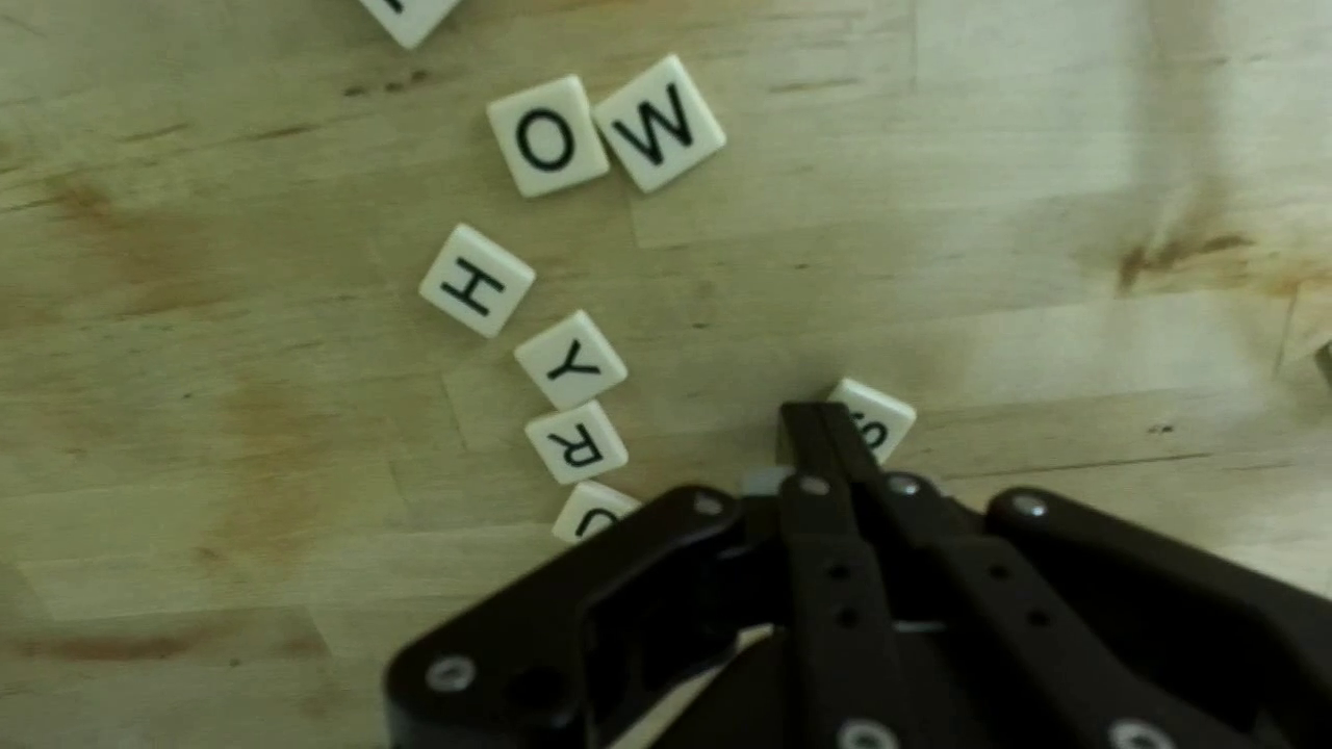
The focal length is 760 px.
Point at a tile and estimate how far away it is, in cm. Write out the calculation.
Location: (654, 118)
Edges: (631, 82), (689, 169)
Apparent span = √((689 - 631)² + (169 - 82)²) = 105 px
Actual span ≈ 1.9 cm
Distance from the camera = focal length × actual span / apparent span = 760 × 1.9 / 105 = 13.8 cm
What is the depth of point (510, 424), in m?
0.184
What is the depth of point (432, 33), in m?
0.140
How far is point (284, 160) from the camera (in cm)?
15.5
